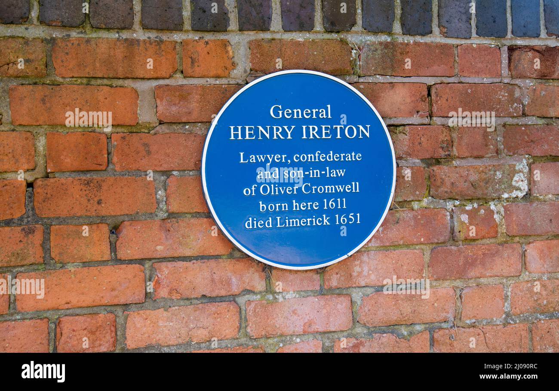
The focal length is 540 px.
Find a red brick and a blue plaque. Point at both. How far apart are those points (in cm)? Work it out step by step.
Red brick: at (86, 287), depth ≈ 96.1 cm
Blue plaque: at (299, 169), depth ≈ 99.2 cm
Offset across the image ≈ 43.4 cm
Depth offset = 99.2 − 96.1 = 3.1 cm
Straight-line distance = √(offset across the image² + depth offset²) = √(43.4² + 3.1²) = 43.5 cm
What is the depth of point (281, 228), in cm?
99.2
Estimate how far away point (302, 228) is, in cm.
99.8
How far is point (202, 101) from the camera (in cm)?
98.3
